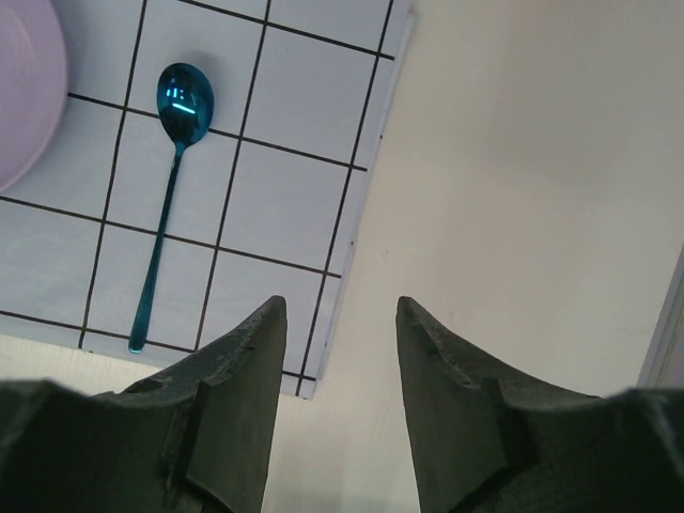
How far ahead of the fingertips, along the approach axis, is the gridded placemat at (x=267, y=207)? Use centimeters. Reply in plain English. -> About 14.2 centimetres.
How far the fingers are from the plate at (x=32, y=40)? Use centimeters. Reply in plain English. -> 28.9 centimetres in a straight line.
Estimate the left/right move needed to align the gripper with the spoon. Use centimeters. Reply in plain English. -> Best guess: 10.0 centimetres to the left.
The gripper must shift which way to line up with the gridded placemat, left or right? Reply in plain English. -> Left, that's it.
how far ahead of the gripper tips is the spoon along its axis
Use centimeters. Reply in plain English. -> I'd say 17.1 centimetres.
